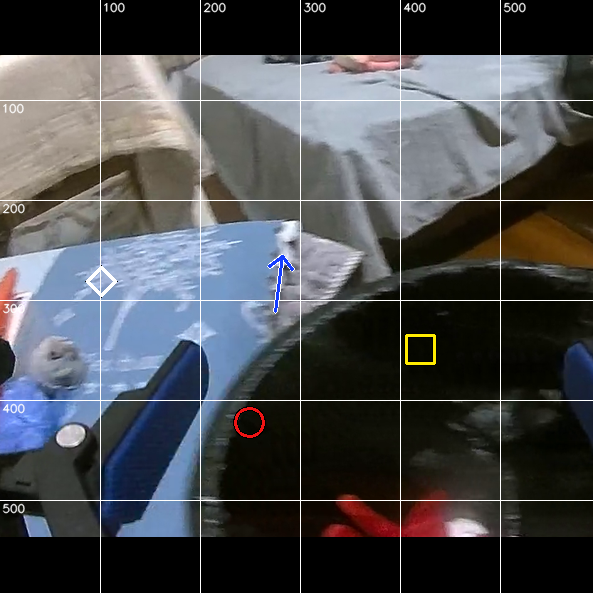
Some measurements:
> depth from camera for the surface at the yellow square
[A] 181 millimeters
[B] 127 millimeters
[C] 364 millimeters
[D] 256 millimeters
C
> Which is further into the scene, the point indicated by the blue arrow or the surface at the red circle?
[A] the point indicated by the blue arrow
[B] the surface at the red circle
A
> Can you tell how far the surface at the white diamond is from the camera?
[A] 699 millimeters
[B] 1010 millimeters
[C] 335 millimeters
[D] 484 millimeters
D
